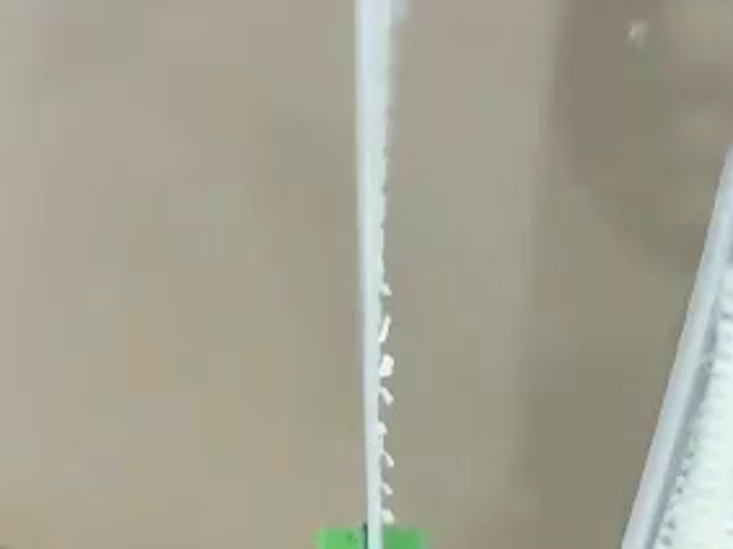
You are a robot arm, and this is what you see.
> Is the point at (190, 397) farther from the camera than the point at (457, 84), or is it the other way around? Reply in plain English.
That's the point at (190, 397).
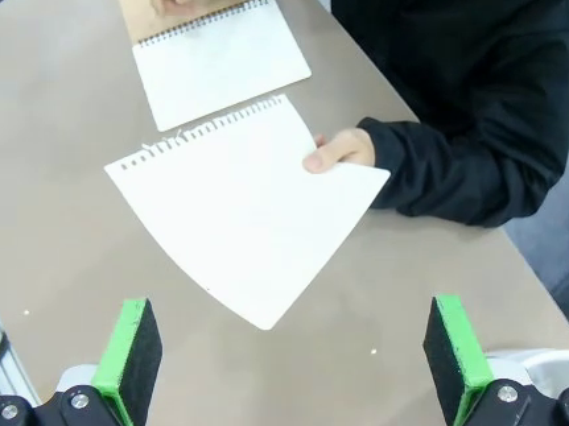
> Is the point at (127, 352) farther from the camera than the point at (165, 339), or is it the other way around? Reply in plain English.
That's the point at (165, 339).
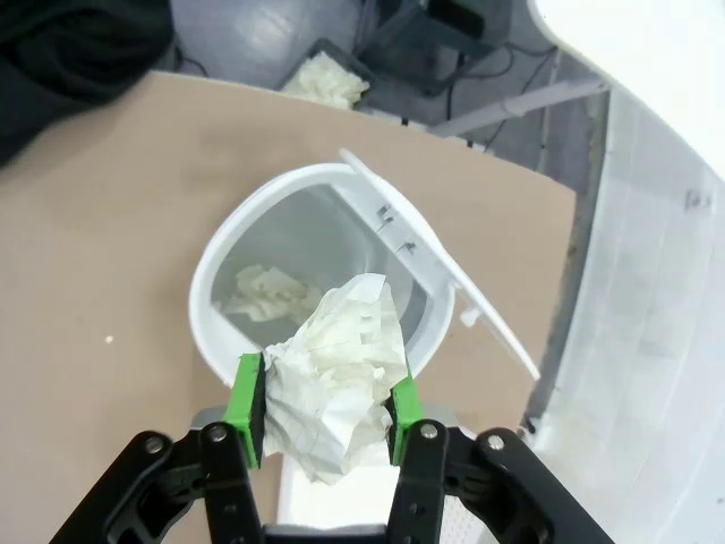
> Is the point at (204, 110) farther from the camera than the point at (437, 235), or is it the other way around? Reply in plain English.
That's the point at (437, 235).
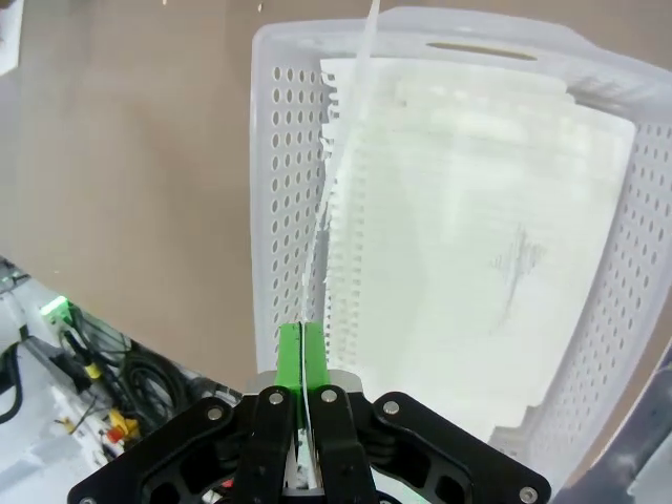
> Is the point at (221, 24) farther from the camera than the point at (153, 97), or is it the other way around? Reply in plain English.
That's the point at (153, 97).
